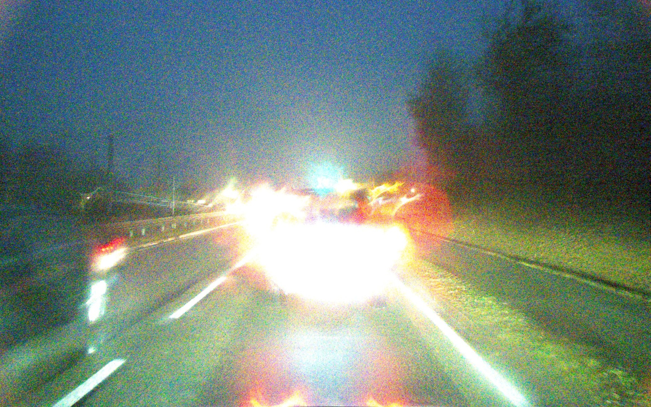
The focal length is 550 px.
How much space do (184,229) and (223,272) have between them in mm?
13564

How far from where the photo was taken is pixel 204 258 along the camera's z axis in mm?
14536

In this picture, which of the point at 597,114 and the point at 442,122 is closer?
the point at 597,114

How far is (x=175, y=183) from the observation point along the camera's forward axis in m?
25.8

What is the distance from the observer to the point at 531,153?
22166 mm

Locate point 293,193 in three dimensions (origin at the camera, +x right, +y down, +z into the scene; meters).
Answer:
(-0.50, -0.09, 7.38)

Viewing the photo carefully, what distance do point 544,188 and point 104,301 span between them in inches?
709

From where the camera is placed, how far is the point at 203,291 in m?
9.42

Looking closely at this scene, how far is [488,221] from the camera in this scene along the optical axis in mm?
25640

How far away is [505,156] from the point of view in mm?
25565

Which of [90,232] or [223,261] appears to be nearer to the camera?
[90,232]

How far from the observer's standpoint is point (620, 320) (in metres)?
6.94

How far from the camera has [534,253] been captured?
1688cm

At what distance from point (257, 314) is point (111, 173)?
23.1 m

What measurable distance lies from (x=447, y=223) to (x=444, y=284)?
22022 mm

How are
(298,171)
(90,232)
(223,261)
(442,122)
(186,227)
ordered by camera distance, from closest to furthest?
(90,232) → (298,171) → (223,261) → (186,227) → (442,122)

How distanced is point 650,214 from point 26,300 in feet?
48.1

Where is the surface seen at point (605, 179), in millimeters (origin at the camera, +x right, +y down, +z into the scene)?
(8235, -580, 16436)

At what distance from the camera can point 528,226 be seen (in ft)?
68.4

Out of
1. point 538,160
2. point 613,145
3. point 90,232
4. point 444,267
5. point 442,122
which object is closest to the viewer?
point 90,232

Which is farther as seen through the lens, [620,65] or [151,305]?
[620,65]

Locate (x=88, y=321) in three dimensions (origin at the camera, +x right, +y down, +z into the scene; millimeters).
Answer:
(-2954, 1406, 6665)

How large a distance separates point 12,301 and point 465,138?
3010 cm
